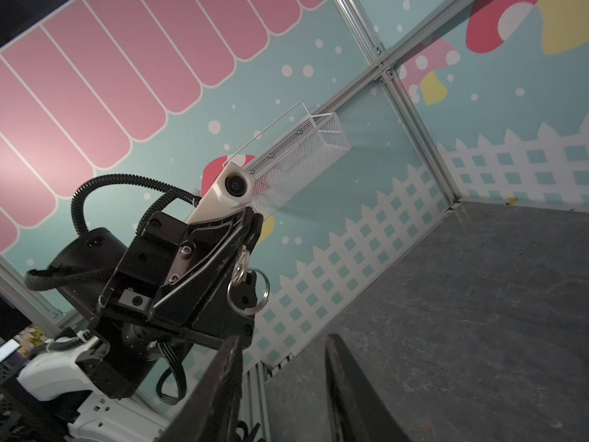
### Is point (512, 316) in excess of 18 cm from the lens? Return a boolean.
True

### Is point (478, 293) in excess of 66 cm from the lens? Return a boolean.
False

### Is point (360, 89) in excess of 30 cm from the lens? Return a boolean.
True

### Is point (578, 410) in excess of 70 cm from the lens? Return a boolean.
False

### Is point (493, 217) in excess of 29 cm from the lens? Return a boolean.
True

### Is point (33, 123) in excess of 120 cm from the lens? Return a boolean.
False

